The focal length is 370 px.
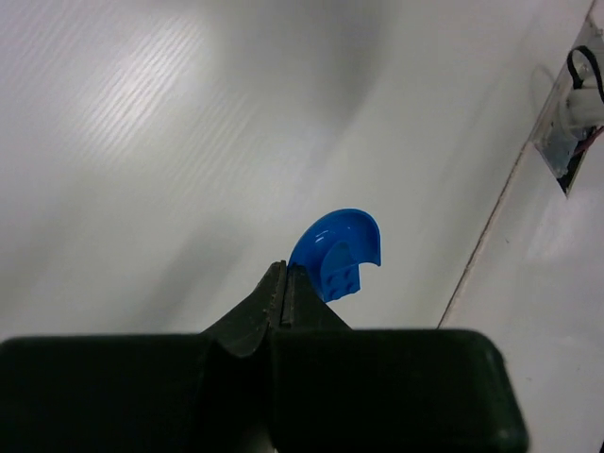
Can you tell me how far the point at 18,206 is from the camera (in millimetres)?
209

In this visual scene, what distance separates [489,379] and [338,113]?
30.0 cm

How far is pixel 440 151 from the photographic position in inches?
14.95

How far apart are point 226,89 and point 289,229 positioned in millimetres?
116

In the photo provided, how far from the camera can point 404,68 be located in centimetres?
34.2

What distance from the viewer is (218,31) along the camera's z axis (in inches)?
9.94

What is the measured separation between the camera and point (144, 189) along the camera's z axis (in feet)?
0.793

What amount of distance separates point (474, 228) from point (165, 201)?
338 mm

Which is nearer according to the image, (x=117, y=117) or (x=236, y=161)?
(x=117, y=117)

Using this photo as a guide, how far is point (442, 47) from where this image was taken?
36.3cm

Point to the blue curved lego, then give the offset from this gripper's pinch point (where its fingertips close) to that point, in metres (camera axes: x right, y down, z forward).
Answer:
[336, 252], offset (0.019, -0.008, 0.003)

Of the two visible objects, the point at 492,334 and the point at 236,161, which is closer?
the point at 236,161

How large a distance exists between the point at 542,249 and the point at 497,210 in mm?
119

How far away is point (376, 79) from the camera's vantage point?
0.327 m

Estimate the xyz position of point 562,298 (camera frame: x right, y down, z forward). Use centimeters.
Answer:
(38.5, 10.7, 54.7)

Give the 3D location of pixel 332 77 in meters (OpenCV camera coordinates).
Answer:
(0.022, -0.123, 0.303)

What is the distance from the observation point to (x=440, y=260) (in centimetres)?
40.1

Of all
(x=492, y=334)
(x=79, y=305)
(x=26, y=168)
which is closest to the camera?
(x=26, y=168)
